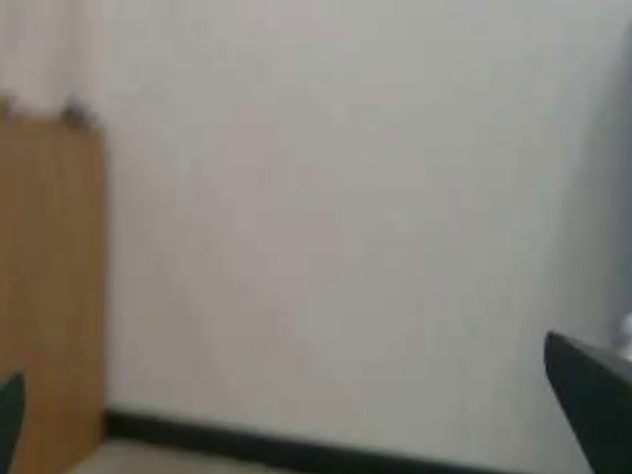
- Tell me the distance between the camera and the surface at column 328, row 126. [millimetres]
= 1085
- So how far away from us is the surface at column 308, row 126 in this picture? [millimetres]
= 1091
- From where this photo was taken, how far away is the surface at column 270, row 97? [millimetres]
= 1102
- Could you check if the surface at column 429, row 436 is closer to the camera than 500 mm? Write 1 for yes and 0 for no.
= 0
